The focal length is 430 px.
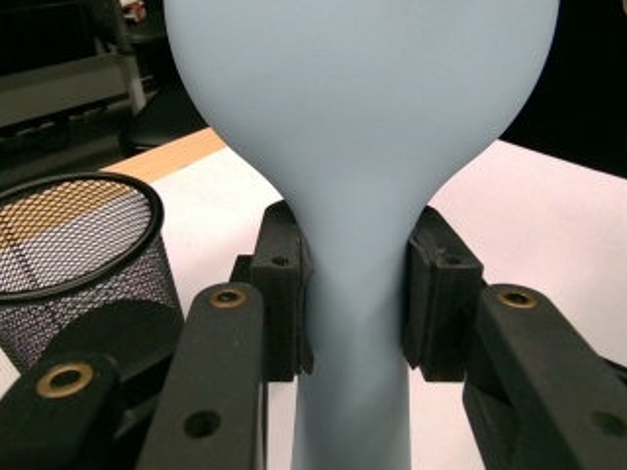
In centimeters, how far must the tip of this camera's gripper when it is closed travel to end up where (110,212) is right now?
16.3

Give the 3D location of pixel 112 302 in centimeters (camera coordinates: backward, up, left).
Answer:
(-17.7, -2.8, 8.3)

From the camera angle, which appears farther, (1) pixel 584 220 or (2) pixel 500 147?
(2) pixel 500 147

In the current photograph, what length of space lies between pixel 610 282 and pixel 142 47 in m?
1.768

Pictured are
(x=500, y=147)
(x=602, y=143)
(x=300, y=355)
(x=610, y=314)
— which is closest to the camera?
(x=300, y=355)

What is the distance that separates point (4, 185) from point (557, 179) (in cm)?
178.7

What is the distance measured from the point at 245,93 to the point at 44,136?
2.154m

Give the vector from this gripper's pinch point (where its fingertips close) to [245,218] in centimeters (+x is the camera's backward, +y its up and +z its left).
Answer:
(-24.0, 1.6, 6.7)

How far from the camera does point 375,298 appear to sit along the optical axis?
0.303 ft

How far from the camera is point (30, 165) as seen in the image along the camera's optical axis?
1663mm

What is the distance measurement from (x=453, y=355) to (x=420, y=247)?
0.023 meters

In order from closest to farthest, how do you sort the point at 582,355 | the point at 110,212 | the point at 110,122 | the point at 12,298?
the point at 582,355 → the point at 12,298 → the point at 110,212 → the point at 110,122

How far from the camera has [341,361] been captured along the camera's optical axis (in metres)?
0.095

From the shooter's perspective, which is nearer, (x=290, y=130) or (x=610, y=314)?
(x=290, y=130)

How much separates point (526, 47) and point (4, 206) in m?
0.226

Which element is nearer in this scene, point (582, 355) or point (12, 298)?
point (582, 355)

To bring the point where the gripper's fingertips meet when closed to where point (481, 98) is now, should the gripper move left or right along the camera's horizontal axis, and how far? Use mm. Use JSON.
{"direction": "right", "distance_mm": 19}

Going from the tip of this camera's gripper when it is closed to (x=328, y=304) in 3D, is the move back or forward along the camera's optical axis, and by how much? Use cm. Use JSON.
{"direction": "back", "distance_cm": 1.8}

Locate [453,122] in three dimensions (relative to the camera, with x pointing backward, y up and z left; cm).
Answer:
(-7.9, 2.1, -2.6)

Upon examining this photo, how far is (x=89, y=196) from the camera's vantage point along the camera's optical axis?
8.68 inches

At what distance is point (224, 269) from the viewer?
1.000ft

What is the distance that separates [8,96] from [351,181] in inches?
65.63

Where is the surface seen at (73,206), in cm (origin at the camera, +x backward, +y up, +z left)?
(-22.2, 1.5, 12.5)

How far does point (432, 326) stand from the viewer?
83 mm

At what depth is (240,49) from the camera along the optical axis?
0.081 meters

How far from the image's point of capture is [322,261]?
92mm

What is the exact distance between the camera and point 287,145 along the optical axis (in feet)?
0.268
